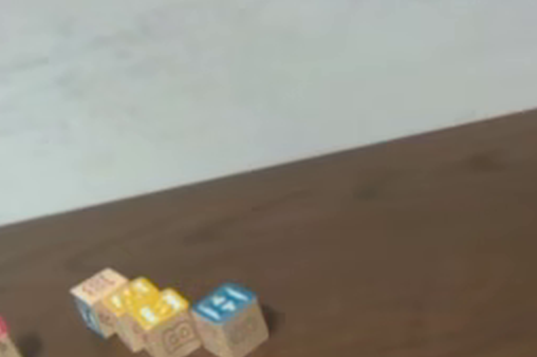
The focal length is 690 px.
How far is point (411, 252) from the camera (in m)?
0.45
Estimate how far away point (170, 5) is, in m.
0.54
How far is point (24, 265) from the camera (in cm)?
56.1
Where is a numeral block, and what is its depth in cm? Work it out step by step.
Location: (227, 313)
Endpoints: (201, 343), (258, 303)
Apparent size = sqrt((258 - 201)^2 + (343 - 303)^2) = 70 px
True size: about 4.1 cm
Depth = focal length * true size / apparent size = 690 * 4.1 / 70 = 40.4 cm
